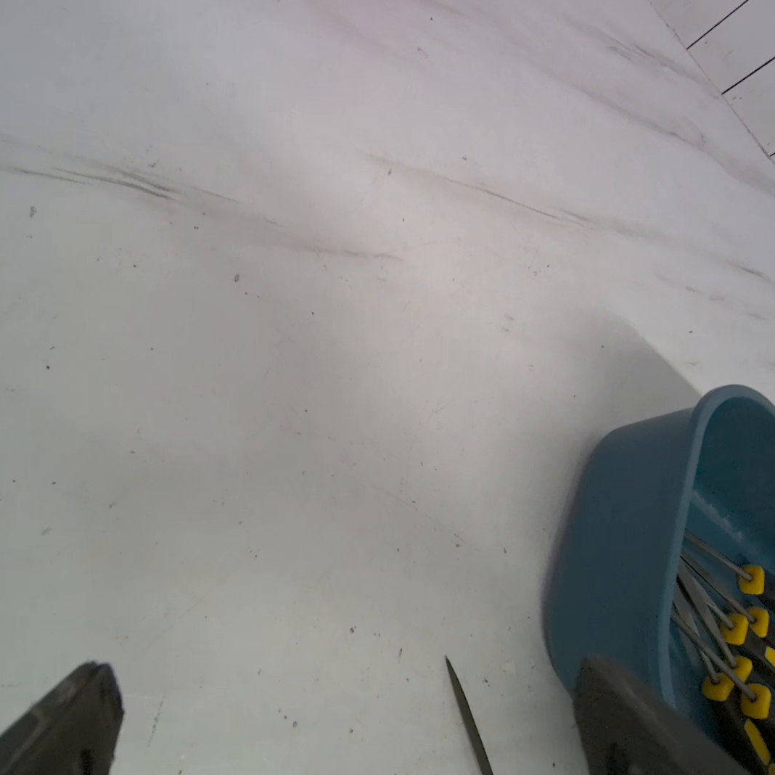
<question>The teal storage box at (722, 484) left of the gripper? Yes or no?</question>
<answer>no</answer>
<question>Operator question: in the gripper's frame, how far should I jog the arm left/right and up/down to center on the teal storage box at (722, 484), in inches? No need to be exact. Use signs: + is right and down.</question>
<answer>[9, 3]</answer>
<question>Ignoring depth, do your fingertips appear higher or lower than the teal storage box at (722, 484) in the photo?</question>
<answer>lower</answer>
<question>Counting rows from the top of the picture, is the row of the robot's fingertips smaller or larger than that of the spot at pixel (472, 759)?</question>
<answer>smaller</answer>
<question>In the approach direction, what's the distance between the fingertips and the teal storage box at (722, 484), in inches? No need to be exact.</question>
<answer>7</answer>
